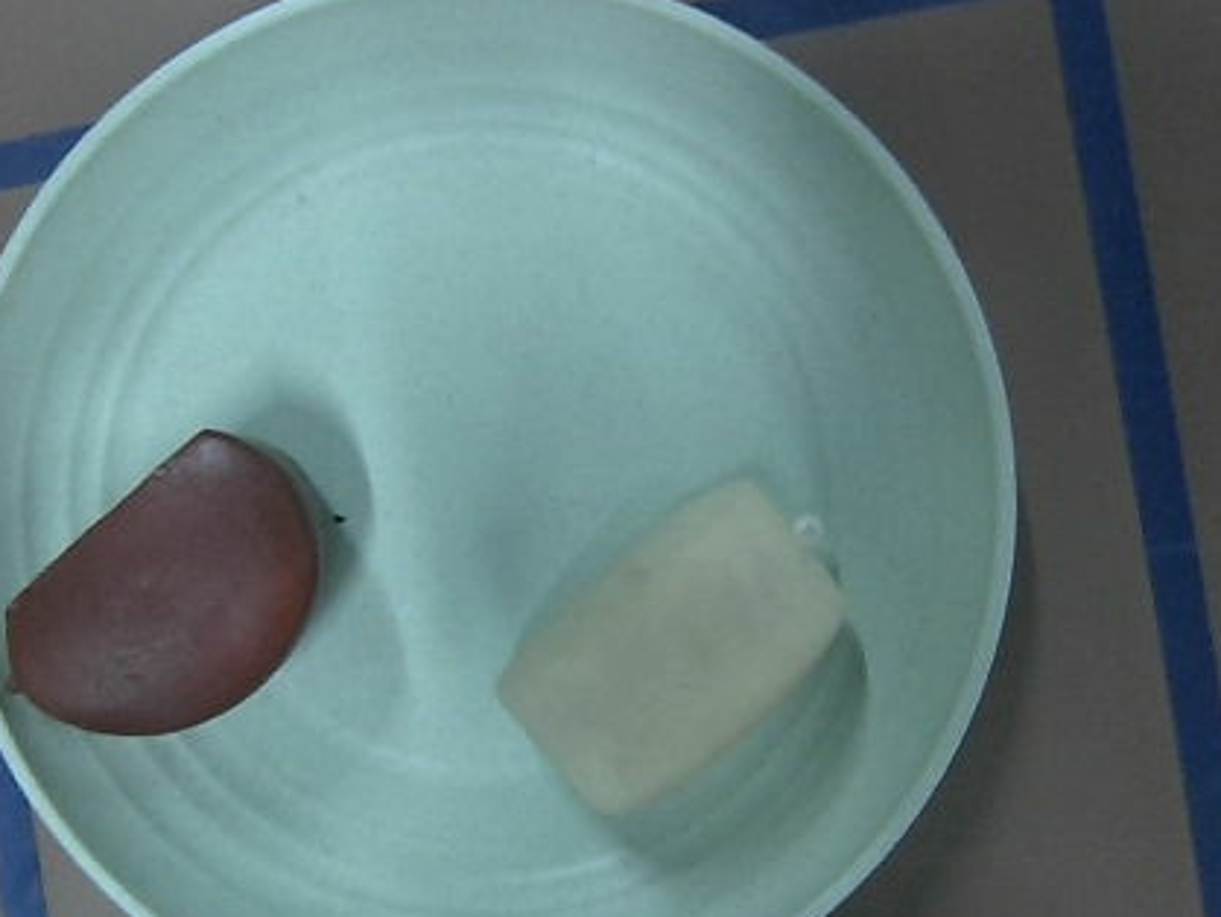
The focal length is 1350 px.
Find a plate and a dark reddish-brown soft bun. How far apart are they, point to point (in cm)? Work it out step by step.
Plate: pixel (512, 243), depth ~ 26.9 cm
Dark reddish-brown soft bun: pixel (173, 605), depth ~ 24.0 cm
Offset in the image plane ~ 9.3 cm
Depth offset = 26.9 - 24.0 = 2.9 cm
Total distance = sqrt(offset in the image plane**2 + depth offset**2) = sqrt(9.3**2 + 2.9**2) = 9.7 cm
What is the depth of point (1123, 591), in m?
0.264
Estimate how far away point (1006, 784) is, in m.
0.267
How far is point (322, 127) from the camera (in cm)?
26.6
